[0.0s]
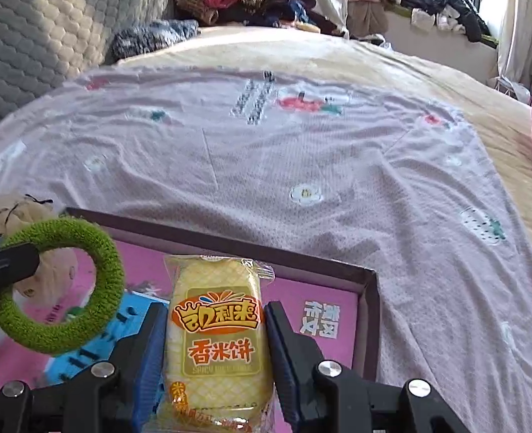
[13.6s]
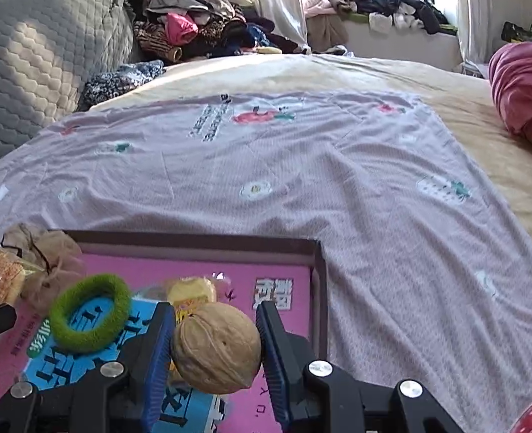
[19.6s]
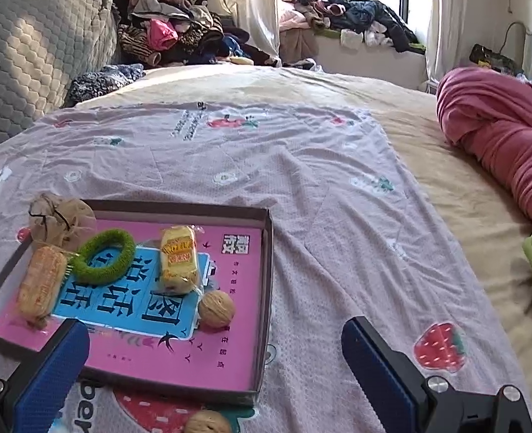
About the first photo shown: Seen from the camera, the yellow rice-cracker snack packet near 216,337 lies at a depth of 10.2 cm.
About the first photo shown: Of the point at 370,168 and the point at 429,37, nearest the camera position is the point at 370,168.
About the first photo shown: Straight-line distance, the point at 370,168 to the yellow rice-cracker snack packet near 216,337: 32.2 cm.
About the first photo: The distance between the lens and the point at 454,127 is 52.5 cm.
